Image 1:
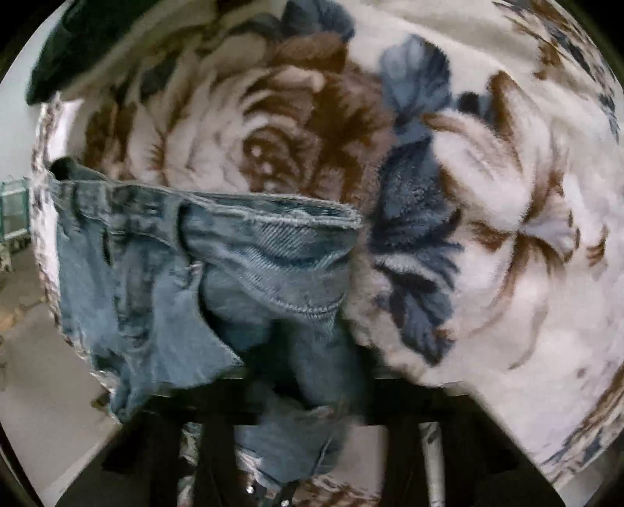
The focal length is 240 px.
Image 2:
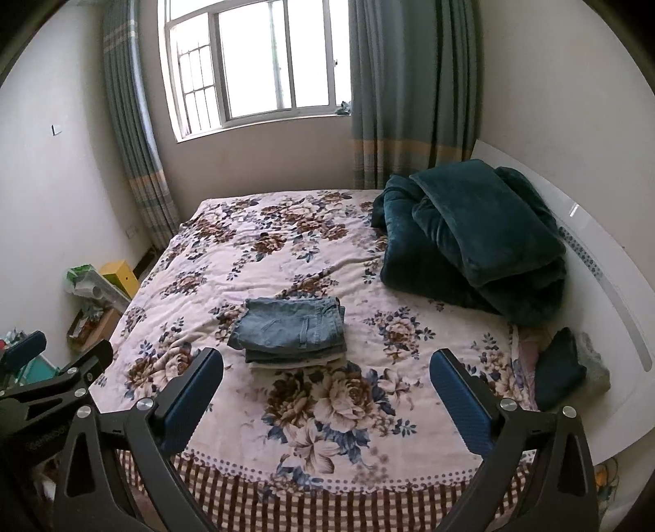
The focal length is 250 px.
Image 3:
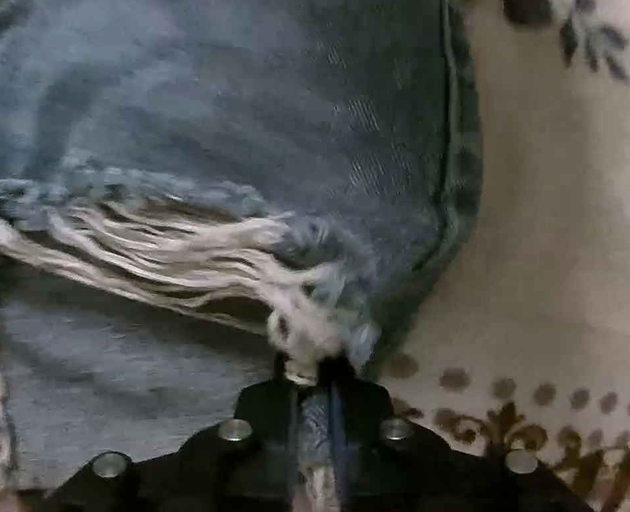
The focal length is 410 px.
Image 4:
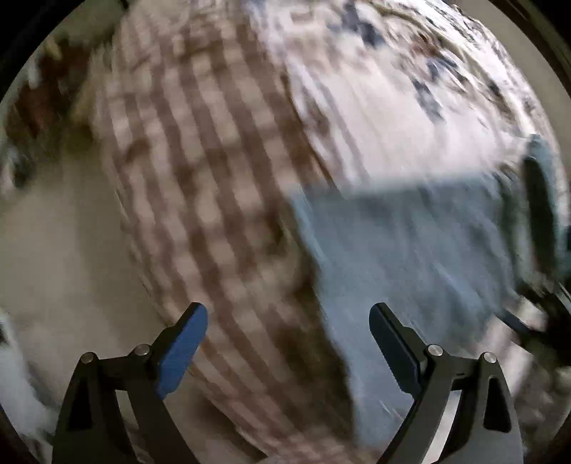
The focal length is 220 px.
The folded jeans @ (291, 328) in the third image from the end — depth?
~0.699 m
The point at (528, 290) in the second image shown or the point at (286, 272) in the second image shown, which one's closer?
The point at (528, 290) in the second image shown
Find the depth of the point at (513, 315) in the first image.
~0.062 m
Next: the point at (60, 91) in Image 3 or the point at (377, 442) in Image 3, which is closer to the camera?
The point at (377, 442) in Image 3
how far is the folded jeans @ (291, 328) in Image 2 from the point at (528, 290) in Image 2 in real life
~0.792 m
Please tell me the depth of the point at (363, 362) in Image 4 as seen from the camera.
~0.181 m
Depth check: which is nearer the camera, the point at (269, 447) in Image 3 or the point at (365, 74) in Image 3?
The point at (269, 447) in Image 3
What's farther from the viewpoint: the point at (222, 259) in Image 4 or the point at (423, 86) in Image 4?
The point at (423, 86) in Image 4
